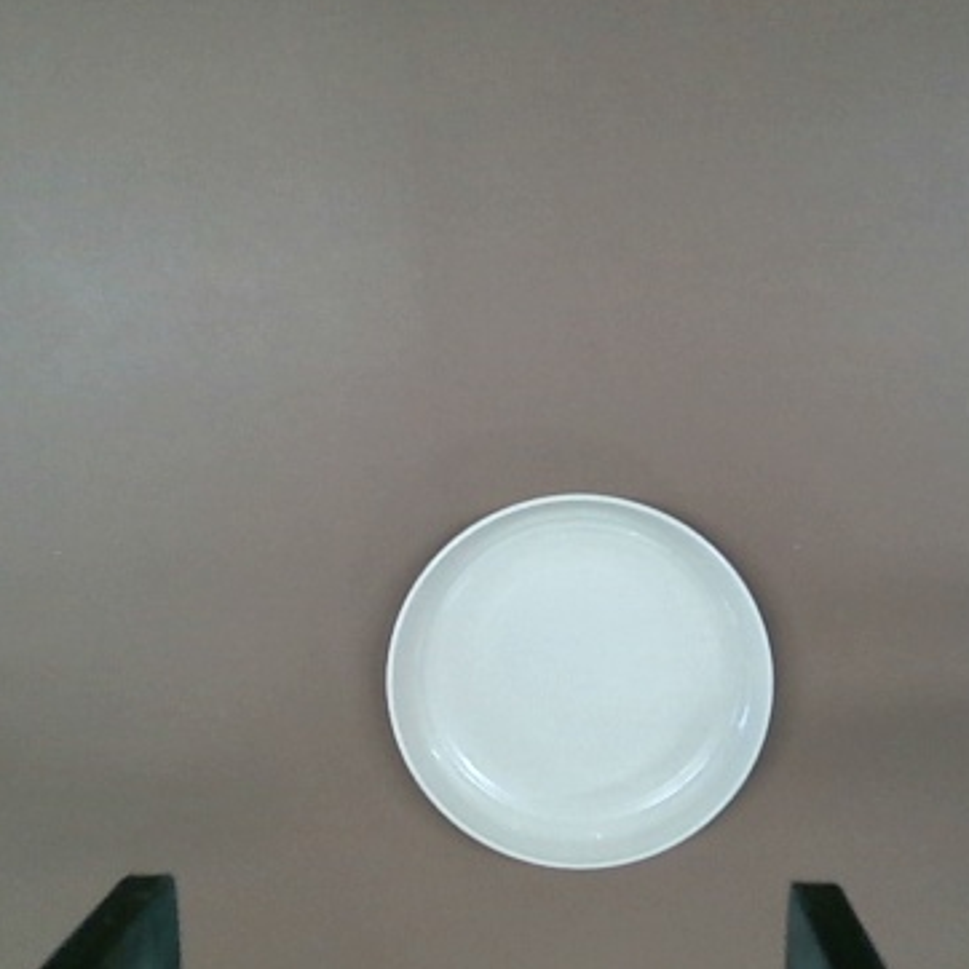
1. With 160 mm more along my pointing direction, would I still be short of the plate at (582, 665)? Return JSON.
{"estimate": true}
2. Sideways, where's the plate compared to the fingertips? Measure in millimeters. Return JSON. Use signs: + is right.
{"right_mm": 26}
